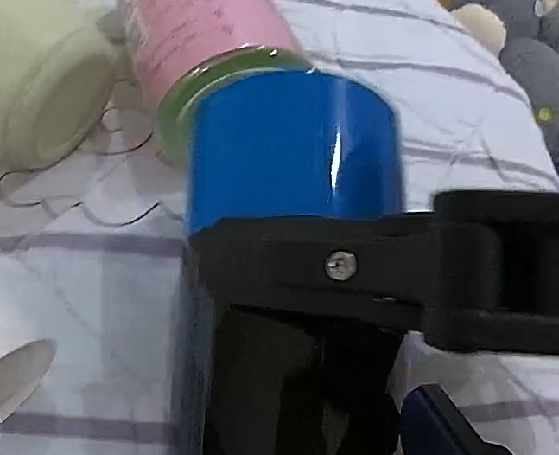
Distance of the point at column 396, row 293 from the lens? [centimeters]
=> 8.5 centimeters
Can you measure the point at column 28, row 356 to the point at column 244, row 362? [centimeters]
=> 5.8 centimeters
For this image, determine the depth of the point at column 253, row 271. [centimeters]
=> 10.8 centimeters
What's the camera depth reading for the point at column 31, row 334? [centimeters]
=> 12.3 centimeters
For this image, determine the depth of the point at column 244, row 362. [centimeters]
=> 11.5 centimeters
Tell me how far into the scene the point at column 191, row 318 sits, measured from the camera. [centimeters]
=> 12.6 centimeters
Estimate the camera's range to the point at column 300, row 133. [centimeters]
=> 13.2 centimeters
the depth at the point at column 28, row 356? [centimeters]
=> 12.5 centimeters
